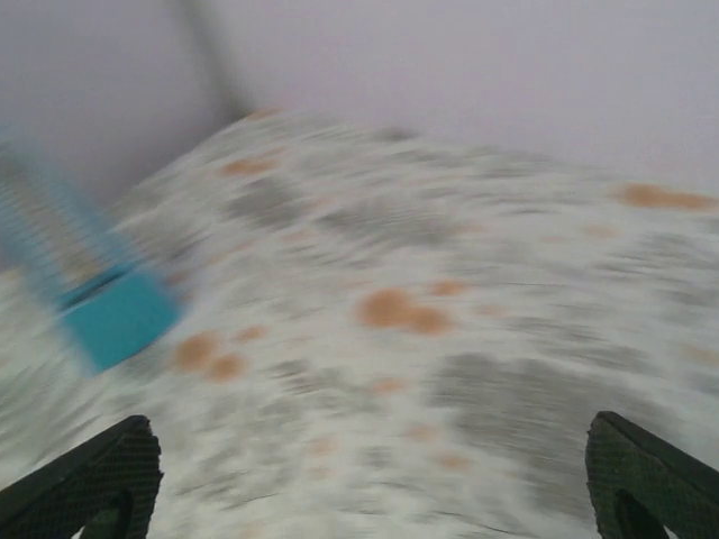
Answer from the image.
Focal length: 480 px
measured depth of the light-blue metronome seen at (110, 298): 408 mm
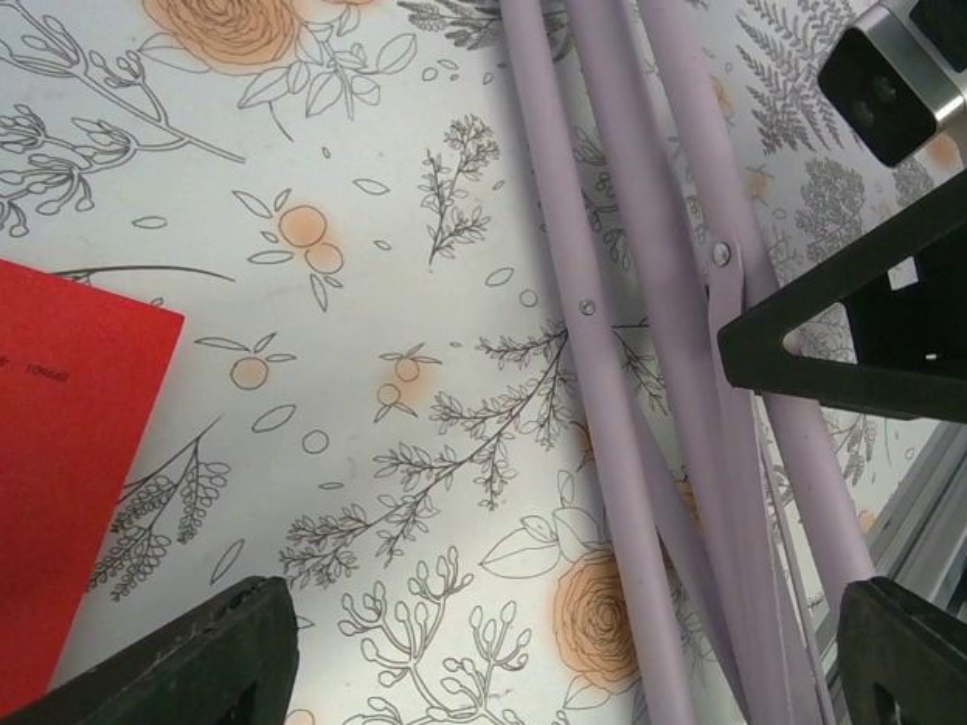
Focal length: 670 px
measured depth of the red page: 135 mm
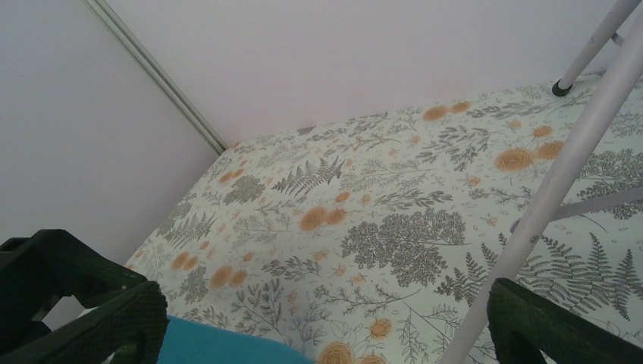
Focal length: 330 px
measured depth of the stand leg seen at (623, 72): 149 mm
